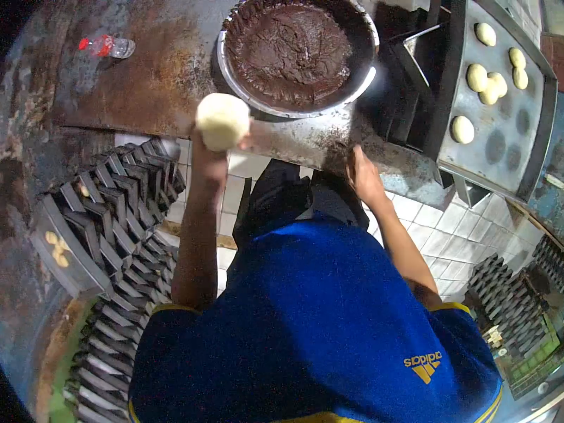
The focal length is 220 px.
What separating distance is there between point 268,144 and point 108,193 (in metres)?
0.769

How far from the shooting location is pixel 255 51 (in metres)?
0.421

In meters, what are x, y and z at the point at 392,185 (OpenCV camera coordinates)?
(0.361, -0.088, 0.651)

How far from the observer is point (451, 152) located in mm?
345

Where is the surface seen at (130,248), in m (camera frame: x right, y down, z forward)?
(-0.715, 0.165, 0.842)

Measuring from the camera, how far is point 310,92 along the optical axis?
1.599ft

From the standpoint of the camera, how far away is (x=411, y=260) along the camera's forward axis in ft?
1.263

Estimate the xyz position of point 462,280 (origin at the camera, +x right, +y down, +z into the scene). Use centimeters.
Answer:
(227.2, 88.3, 199.6)

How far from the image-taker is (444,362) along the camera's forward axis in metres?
0.143

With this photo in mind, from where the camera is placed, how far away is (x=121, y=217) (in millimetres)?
791

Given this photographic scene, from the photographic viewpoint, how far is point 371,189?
452mm

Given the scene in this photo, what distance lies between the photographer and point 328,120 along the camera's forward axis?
1.830 ft

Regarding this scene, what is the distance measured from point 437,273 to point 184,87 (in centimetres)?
265.1

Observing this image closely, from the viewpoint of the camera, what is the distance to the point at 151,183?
1.052 m
